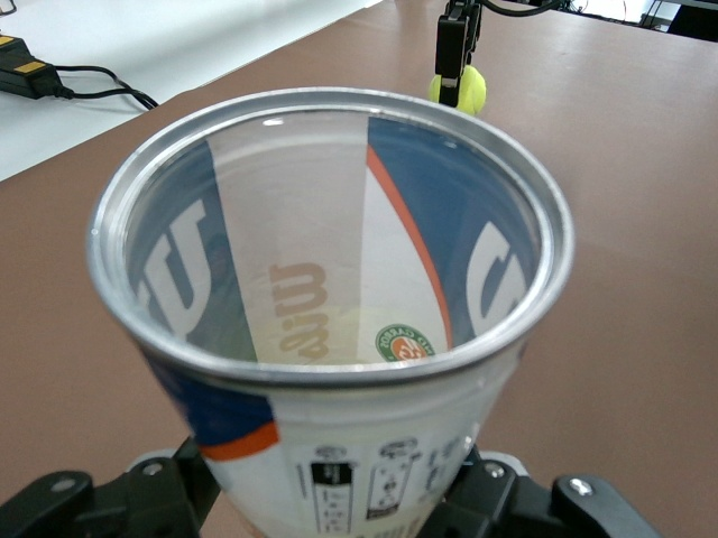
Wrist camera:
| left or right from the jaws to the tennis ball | right |
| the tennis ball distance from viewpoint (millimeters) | 491 |
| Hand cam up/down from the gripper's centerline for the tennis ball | up |
